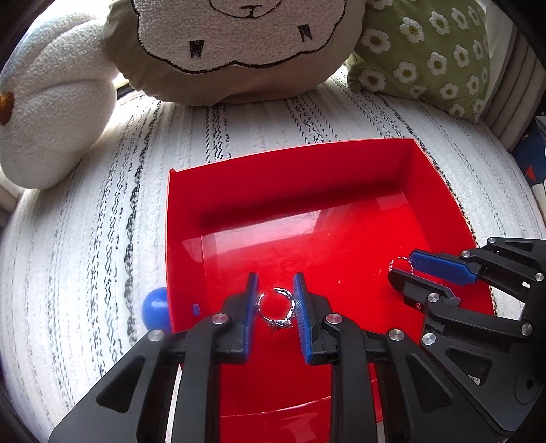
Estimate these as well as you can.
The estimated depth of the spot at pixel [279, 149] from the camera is 134 mm.
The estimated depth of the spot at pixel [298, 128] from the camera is 224 mm.
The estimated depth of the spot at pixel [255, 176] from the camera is 147 mm.
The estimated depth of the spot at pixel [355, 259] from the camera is 155 mm.
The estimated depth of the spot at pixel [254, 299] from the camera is 97 mm.
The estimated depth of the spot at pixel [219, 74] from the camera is 190 mm.
